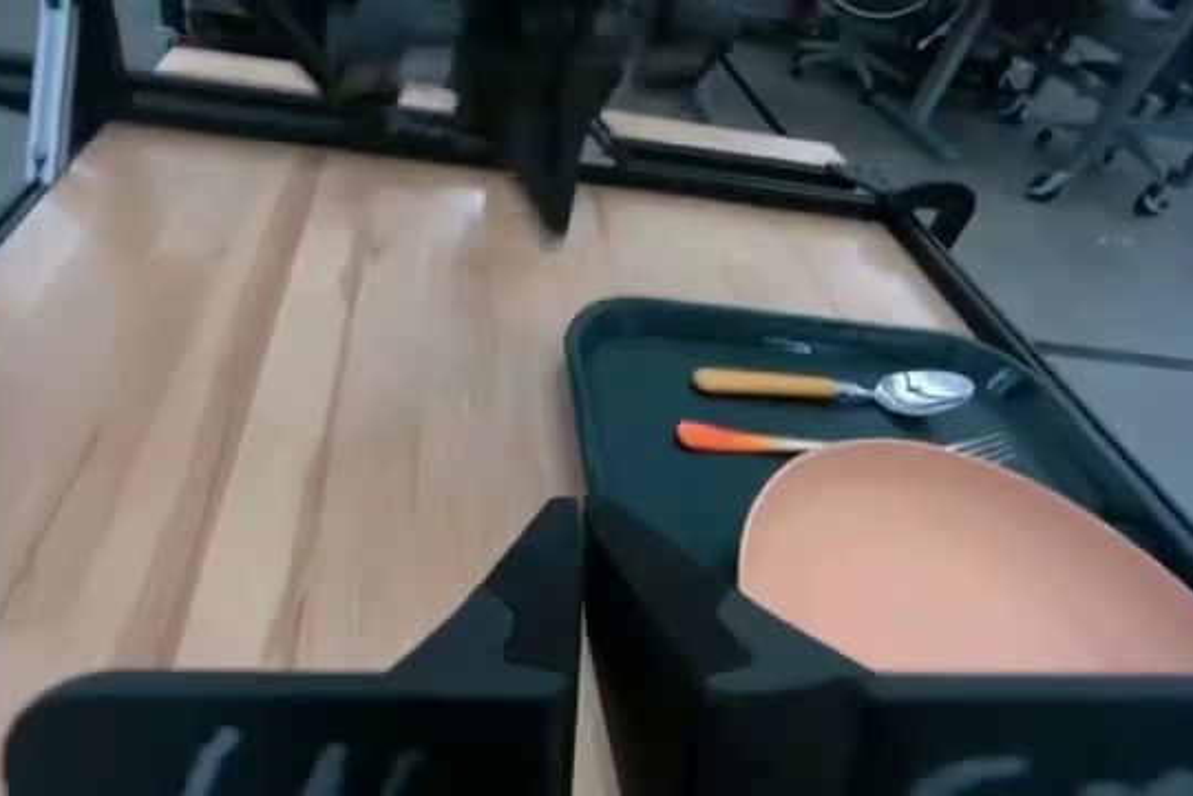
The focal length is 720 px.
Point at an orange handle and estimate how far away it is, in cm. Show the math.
Location: (716, 379)
Edge pixels: (692, 380), (838, 386)
Size in pixels = sqrt((838 - 692)**2 + (386 - 380)**2) = 146 px
True size ~ 9.8 cm
Depth = focal length * true size / size in pixels = 720 * 9.8 / 146 = 48.3 cm
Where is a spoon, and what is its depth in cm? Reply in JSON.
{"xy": [913, 394], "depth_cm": 47.0}
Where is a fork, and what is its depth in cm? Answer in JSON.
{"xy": [703, 438], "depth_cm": 41.7}
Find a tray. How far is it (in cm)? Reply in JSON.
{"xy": [643, 341], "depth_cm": 48.1}
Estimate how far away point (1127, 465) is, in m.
0.440
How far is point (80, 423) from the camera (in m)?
0.355
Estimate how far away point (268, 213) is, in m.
0.520
